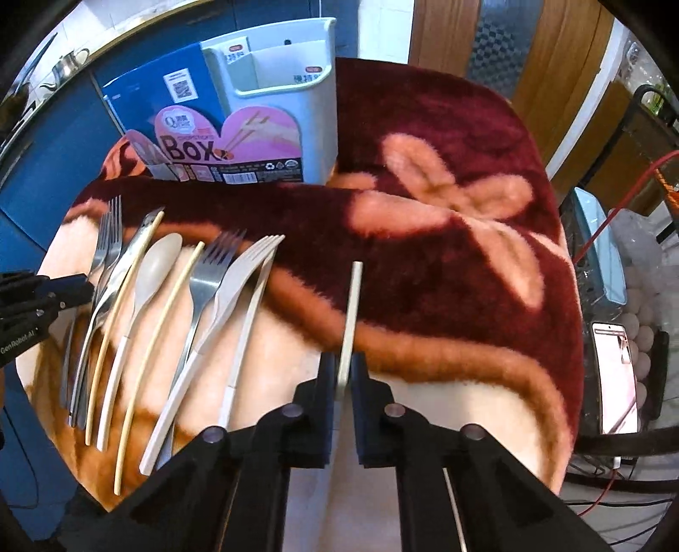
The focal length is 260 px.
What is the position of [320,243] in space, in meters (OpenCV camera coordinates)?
(-0.012, -0.030, 0.151)

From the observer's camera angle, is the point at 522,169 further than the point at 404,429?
Yes

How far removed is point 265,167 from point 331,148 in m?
0.053

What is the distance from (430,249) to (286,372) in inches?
4.21

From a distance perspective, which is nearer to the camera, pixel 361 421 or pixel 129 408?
pixel 361 421

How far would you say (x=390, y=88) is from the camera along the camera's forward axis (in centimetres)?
23.7

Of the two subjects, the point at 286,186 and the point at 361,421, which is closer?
the point at 361,421

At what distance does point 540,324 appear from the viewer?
0.127 meters

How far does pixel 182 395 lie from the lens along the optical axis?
0.118 meters

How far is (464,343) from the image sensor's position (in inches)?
4.96

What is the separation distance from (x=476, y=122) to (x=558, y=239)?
15.2 cm

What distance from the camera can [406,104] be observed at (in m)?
0.220

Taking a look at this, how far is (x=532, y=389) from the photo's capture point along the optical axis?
11.3 cm

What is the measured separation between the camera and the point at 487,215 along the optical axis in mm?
177

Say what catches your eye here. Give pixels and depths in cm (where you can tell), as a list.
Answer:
- pale chopstick (352,305): 13.3 cm
- pale utensil holder (288,85)
- phone (613,374)

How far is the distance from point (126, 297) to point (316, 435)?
6.66 inches

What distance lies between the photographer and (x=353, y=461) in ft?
0.347

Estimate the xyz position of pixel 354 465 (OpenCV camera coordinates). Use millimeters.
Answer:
(7, 81, 105)
